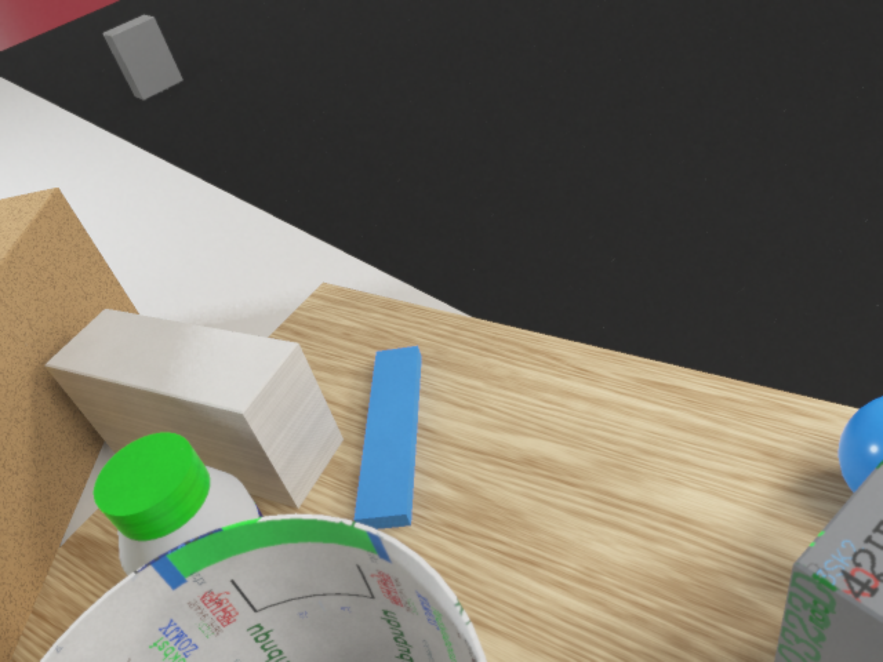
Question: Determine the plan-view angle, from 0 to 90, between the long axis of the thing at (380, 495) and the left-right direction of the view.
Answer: About 89 deg

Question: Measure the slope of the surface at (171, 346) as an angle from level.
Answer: About 0 deg

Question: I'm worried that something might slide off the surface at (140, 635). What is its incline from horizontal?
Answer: About 89 deg

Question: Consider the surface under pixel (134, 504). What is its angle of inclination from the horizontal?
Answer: About 0 deg

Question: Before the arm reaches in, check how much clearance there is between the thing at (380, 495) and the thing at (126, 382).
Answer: About 13 mm

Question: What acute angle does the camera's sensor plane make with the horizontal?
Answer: About 50 deg

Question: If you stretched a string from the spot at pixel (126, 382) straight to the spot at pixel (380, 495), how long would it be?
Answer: About 112 mm

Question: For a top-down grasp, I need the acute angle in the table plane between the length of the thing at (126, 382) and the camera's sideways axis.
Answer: About 25 deg

